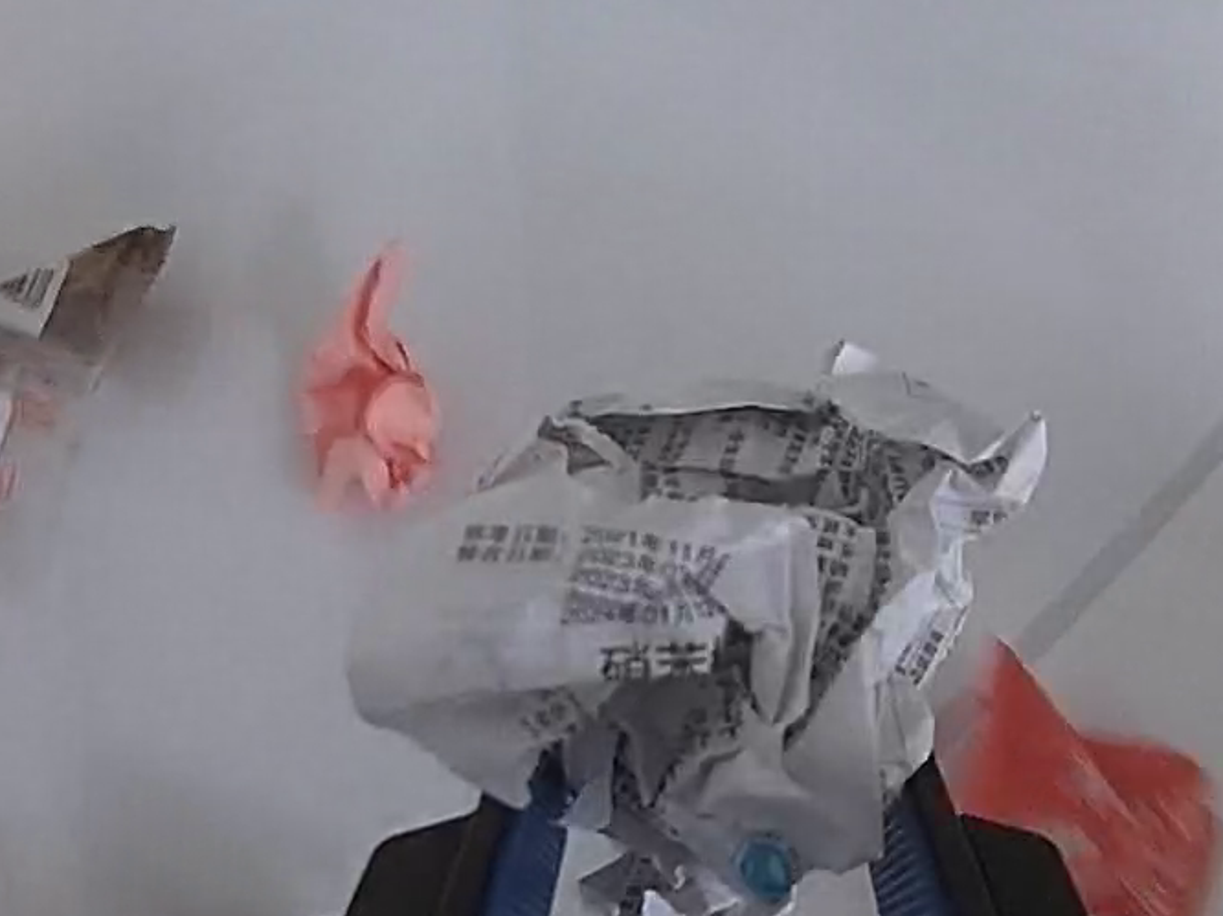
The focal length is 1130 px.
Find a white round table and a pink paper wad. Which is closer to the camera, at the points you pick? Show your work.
White round table: pixel (731, 57), depth ≈ 32.3 cm
Pink paper wad: pixel (370, 410), depth ≈ 23.3 cm
Depths: 23.3 < 32.3
Answer: pink paper wad
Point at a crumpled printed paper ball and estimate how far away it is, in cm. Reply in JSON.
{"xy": [713, 608], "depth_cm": 9.1}
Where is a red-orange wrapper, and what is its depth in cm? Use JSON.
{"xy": [1077, 782], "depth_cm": 20.7}
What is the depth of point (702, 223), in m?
0.29
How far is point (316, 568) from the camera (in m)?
0.24
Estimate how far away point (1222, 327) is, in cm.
29.6
